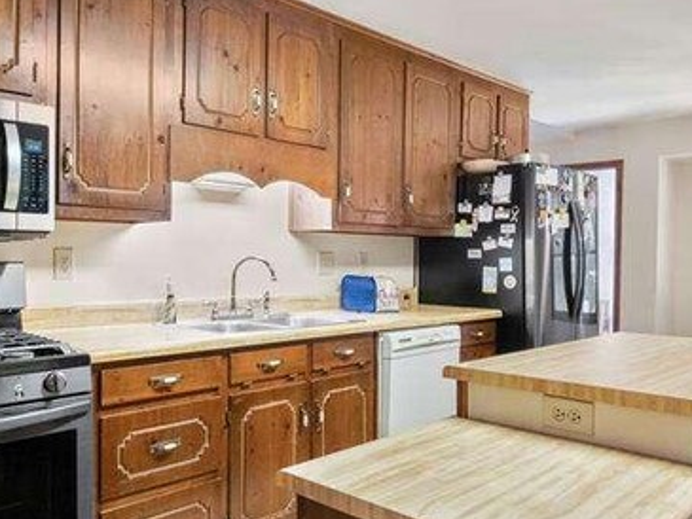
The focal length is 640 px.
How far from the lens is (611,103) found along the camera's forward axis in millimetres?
5078

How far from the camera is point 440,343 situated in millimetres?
3295

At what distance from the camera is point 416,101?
146 inches

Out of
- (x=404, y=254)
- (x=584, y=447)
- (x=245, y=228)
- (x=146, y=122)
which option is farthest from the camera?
(x=404, y=254)

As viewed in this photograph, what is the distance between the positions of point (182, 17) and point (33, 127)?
84 centimetres

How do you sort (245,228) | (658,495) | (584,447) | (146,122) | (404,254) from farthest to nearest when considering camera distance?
1. (404,254)
2. (245,228)
3. (146,122)
4. (584,447)
5. (658,495)

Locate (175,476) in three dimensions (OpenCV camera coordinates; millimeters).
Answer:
(-603, 763, 2186)

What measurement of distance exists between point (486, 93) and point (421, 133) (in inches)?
30.9

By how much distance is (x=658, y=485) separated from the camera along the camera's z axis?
1.16 m

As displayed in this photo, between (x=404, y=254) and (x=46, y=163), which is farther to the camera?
(x=404, y=254)

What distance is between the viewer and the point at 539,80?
4.40 metres

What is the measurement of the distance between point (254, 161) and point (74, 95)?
2.77 ft

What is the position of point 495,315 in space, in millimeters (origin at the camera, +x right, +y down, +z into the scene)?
(845, 321, 3718)

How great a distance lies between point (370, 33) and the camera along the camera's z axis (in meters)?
3.37

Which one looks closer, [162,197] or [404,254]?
[162,197]

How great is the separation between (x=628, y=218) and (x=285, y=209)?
375cm

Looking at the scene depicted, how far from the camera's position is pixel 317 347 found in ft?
8.86

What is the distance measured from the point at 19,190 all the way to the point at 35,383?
65 cm

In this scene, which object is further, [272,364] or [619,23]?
[619,23]

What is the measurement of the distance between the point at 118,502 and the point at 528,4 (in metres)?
2.74

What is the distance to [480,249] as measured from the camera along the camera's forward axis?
154 inches

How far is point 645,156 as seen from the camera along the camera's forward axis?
5.74 meters

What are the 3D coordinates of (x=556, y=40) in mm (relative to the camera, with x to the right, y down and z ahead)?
(1135, -1193, 3579)
